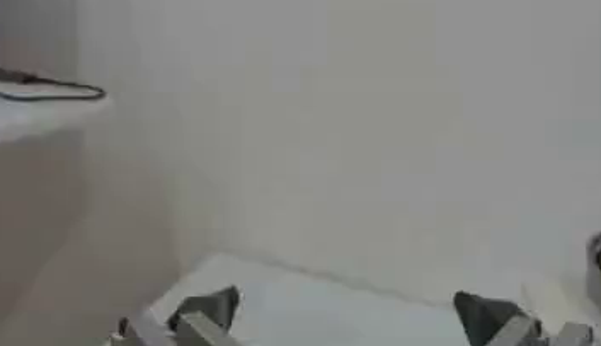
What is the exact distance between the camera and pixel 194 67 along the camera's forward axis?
0.782 metres

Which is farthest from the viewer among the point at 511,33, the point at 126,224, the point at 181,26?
the point at 126,224

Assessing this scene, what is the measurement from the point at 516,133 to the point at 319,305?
1.051ft

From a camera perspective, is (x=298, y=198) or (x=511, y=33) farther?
(x=298, y=198)

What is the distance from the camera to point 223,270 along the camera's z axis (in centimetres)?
76.9

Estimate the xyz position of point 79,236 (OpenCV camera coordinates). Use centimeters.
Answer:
(-35.2, 10.0, 91.1)

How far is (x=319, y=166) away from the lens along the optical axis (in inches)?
29.73

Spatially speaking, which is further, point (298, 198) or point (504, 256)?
point (298, 198)

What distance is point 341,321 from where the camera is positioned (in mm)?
676

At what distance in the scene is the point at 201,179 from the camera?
818mm

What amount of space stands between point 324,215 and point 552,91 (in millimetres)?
329

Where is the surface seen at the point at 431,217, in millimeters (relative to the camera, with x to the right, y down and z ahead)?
(170, 57, 721)

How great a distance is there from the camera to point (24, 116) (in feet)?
1.933

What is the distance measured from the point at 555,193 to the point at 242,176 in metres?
0.411

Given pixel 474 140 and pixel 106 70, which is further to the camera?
pixel 106 70

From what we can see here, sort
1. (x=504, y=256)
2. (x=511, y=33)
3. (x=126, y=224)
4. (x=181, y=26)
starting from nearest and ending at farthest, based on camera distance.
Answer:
(x=511, y=33), (x=504, y=256), (x=181, y=26), (x=126, y=224)

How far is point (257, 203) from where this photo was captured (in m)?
0.798

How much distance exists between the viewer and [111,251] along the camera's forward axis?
899 mm

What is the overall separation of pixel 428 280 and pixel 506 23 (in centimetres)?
33.9

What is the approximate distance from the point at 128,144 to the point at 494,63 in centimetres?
52.8

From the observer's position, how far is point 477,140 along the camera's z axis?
679 millimetres

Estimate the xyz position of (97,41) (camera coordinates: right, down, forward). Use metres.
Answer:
(-0.294, -0.191, 0.825)

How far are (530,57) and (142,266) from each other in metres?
0.635
